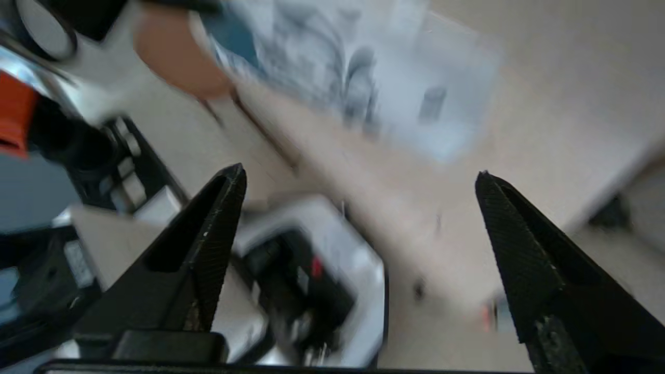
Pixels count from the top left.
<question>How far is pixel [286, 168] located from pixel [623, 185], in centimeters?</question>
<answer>About 110.2cm</answer>
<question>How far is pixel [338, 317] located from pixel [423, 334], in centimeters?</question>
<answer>About 28.1cm</answer>
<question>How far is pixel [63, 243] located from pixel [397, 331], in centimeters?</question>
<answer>About 87.9cm</answer>
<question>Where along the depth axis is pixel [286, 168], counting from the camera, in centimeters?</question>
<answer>About 127.8cm</answer>
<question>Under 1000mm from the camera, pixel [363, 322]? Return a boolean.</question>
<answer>True</answer>
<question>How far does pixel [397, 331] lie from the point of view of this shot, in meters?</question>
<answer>About 0.967m</answer>
